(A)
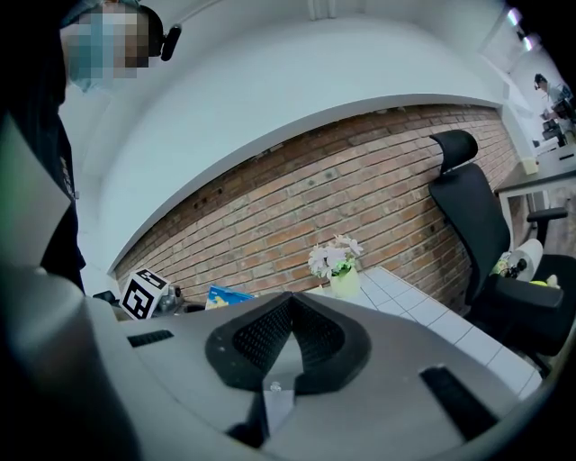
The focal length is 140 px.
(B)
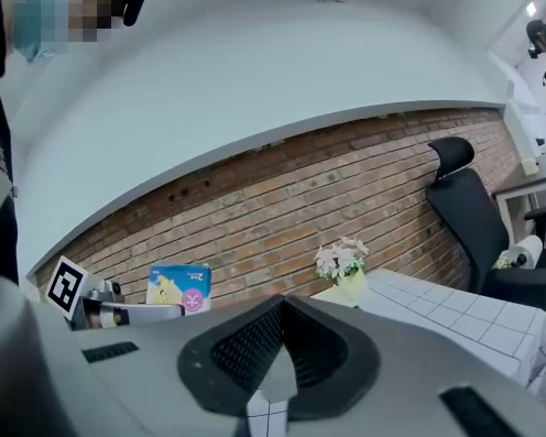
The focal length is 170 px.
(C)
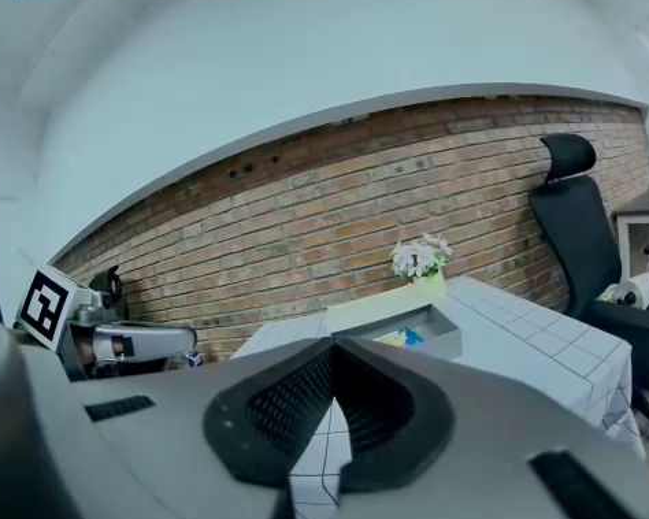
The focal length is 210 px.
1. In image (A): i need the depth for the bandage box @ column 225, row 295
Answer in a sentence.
From the lens, the bandage box @ column 225, row 295 is about 8.1 inches away.
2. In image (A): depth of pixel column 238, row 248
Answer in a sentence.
The camera's distance to pixel column 238, row 248 comes out to 25.9 inches.
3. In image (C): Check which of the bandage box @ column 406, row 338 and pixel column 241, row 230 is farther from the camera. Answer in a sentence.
Between the bandage box @ column 406, row 338 and pixel column 241, row 230, the more distant from the lens is pixel column 241, row 230.
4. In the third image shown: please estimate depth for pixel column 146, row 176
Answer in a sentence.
Relative to the camera, pixel column 146, row 176 sits at a depth of 27.6 inches.
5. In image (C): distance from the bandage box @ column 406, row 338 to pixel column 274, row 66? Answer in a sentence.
The real-world distance between the bandage box @ column 406, row 338 and pixel column 274, row 66 is approximately 37.7 inches.
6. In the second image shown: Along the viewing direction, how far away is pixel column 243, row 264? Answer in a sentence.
In camera coordinates, pixel column 243, row 264 has a depth of 27.0 inches.
